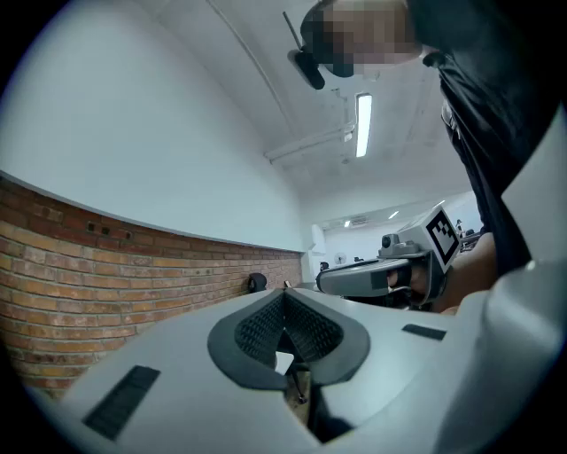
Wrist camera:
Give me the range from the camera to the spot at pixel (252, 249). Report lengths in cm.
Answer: ~144.9 cm
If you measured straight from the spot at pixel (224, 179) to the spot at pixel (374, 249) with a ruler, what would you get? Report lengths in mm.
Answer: ~5605 mm
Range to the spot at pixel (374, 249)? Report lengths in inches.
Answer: ~181.7 in
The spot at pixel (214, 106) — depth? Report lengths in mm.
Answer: ~940 mm
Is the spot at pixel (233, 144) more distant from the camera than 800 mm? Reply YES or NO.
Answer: YES
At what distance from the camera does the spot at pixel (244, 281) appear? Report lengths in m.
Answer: ~1.204 m
